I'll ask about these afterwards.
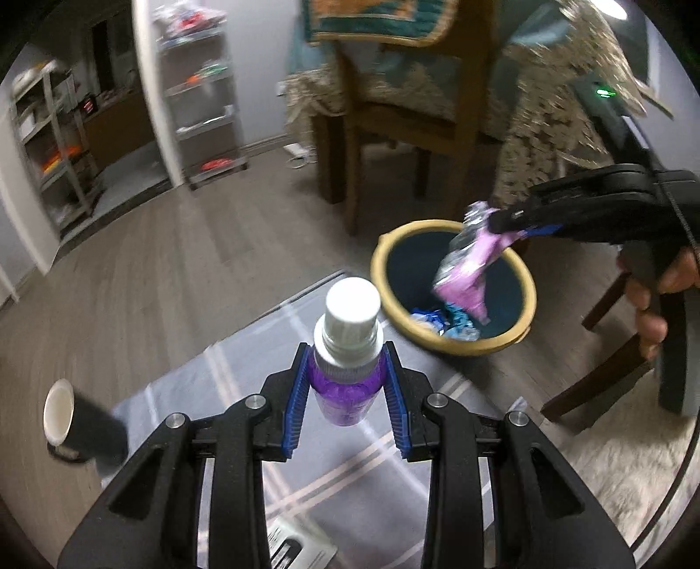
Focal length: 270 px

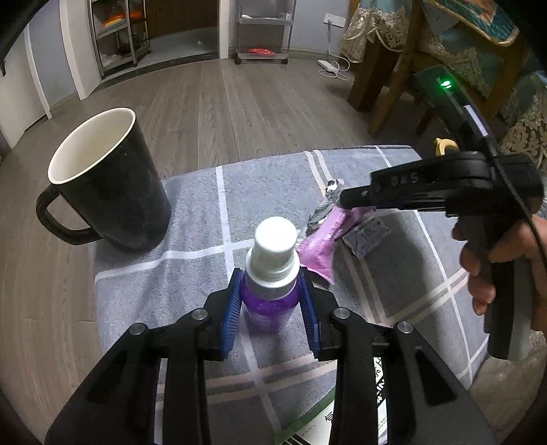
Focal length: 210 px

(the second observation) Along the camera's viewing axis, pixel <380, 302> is 18.0 cm out.
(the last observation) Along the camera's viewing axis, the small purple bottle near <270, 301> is 10.0 cm out.
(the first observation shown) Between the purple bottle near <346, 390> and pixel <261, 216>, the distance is 98.0 cm.
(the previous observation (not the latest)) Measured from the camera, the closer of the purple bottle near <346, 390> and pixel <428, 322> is the purple bottle near <346, 390>.
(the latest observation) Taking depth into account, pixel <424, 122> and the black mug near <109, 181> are 117.0 cm apart.
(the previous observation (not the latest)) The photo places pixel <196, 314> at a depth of 66.9 cm.
